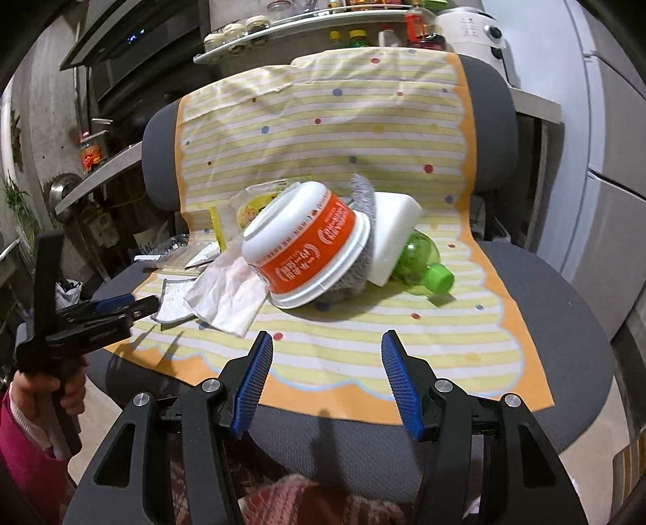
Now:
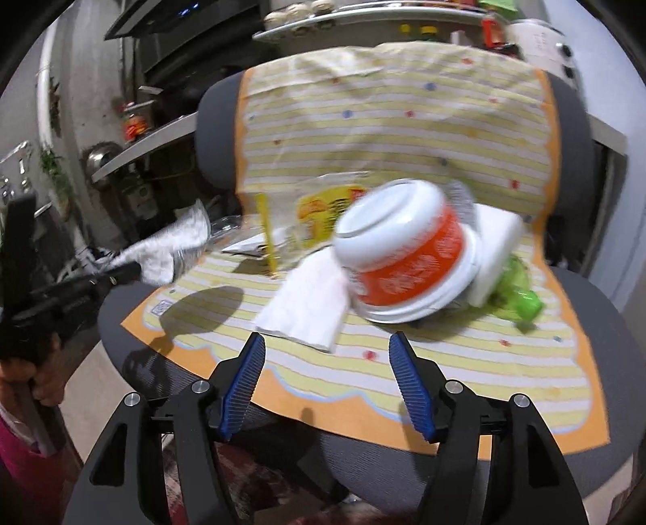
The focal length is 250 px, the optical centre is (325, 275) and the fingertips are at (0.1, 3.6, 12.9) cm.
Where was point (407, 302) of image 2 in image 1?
[302, 287]
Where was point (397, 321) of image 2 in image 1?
[298, 305]
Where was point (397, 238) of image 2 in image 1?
[280, 233]
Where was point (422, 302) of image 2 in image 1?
[314, 285]
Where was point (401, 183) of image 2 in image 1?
[295, 186]
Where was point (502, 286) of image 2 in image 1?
[416, 265]
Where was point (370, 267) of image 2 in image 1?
[264, 260]
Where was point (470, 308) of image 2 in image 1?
[375, 287]
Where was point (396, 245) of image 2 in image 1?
[281, 239]
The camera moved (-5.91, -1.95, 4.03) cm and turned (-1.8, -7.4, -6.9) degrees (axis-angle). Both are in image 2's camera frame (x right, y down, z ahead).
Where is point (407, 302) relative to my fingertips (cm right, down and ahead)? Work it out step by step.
In image 1: (302, 287)
Lens distortion: small
With the camera's turn undone = (302, 287) rotated by (1.8, 7.4, 6.9) degrees = (333, 278)
Shift in x = 333 − 407 = -74 px
Pixels from centre = 333 − 325 = 8 px
Depth = (focal length × move right − pixels from centre × move ahead) ÷ shift = (250 × (-5.91) − 8 × 4.03) ÷ (-74) = (-1477.5 − 32.24) ÷ (-74) = -1509.74 ÷ (-74) = 20.4 cm
Right of the camera ≈ 7.0 cm
Down from the camera ≈ 2.3 cm
Offset = (right, down, depth) − fingertips = (7.0, 2.3, 20.4) − (0.1, 3.6, 12.9) = (6.9, -1.3, 7.5) cm
Between the fingers? no
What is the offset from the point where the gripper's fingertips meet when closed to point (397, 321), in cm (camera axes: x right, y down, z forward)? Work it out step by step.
In image 1: (298, 305)
Lens distortion: small
With the camera's turn undone = (298, 305) rotated by (1.8, 7.4, 6.9) degrees = (327, 295)
Shift in x = 327 − 397 = -70 px
Pixels from centre = 327 − 325 = 2 px
Depth = (focal length × move right − pixels from centre × move ahead) ÷ shift = (250 × (-5.91) − 2 × 4.03) ÷ (-70) = (-1477.5 − 8.06) ÷ (-70) = -1485.56 ÷ (-70) = 21.2 cm
Right of the camera ≈ 6.4 cm
Down from the camera ≈ 4.1 cm
Offset = (right, down, depth) − fingertips = (6.4, 4.1, 21.2) − (0.1, 3.6, 12.9) = (6.3, 0.5, 8.3) cm
Between the fingers? no
